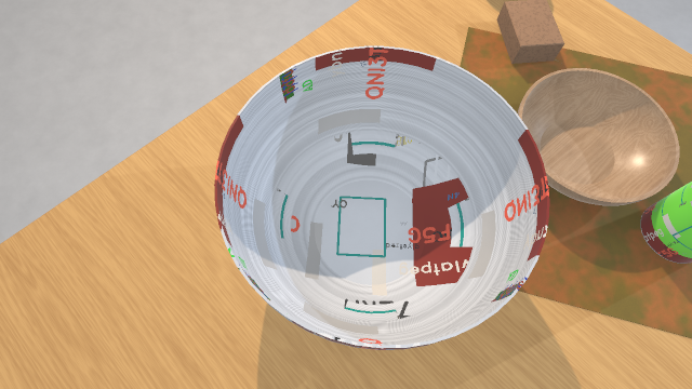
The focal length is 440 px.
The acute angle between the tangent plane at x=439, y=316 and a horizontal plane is 59 degrees.
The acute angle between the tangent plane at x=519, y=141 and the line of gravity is 3 degrees.
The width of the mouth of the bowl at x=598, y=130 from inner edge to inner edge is 0.125 meters.
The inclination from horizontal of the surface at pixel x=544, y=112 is 33 degrees.
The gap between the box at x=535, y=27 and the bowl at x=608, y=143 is 0.040 meters.
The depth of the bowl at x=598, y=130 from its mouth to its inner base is 0.034 meters.
